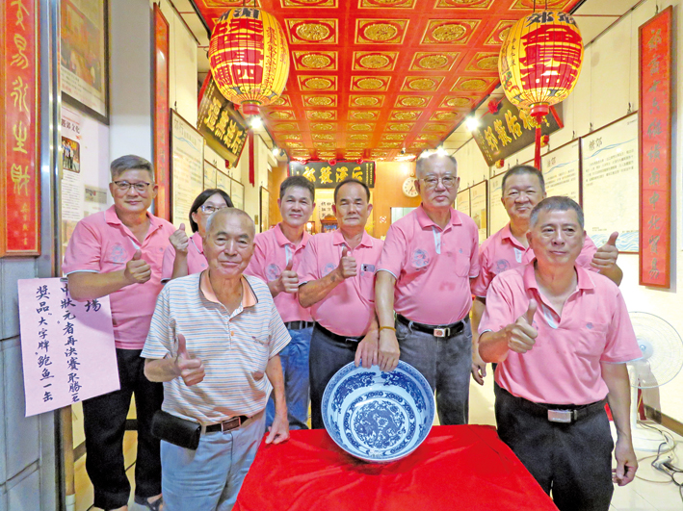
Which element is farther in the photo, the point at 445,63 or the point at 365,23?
the point at 445,63

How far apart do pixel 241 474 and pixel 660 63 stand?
3.94 m

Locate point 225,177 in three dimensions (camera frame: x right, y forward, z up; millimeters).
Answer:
(-1786, 5746, 1206)

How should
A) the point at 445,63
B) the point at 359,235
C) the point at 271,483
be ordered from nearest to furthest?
the point at 271,483 → the point at 359,235 → the point at 445,63

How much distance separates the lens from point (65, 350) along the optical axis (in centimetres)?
165

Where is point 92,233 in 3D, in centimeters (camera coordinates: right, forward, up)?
(-119, 178, 11)

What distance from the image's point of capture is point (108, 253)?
1812mm

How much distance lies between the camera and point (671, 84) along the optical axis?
9.18 feet

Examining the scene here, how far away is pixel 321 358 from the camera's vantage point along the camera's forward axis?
1.99 metres

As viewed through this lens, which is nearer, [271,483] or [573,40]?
[271,483]

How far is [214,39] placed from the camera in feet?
8.71

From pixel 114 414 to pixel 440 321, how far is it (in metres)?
1.69

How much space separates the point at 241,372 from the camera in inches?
51.2

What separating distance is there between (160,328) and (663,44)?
3.91 metres

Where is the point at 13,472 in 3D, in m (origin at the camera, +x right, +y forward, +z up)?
(-1.31, 1.49, -0.87)

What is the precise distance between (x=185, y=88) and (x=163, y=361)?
3468 mm

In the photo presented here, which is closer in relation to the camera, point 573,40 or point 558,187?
point 573,40

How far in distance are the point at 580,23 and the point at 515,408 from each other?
400cm

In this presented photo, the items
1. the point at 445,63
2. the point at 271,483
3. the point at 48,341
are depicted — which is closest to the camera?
the point at 271,483

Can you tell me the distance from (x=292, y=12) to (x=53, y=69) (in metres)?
2.48

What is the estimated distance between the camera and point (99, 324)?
1.76m

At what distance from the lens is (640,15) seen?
3.15 metres

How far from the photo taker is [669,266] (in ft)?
9.43
